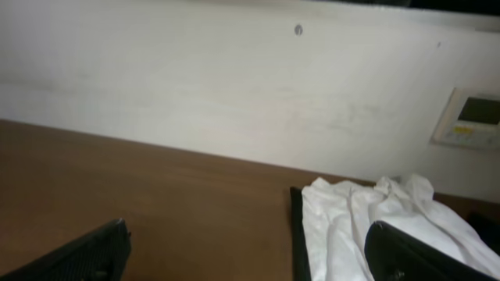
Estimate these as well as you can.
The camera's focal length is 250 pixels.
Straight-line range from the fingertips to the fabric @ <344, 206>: 438 millimeters.
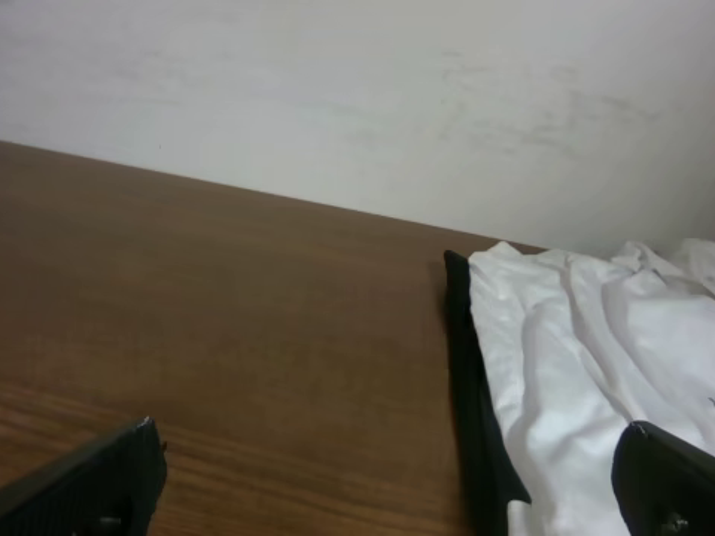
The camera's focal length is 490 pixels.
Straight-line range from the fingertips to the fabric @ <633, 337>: 362 millimeters.
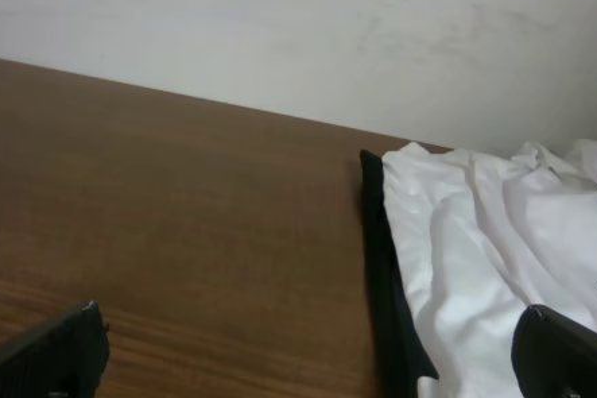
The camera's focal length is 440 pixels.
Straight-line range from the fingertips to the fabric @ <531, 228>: 361 millimeters.
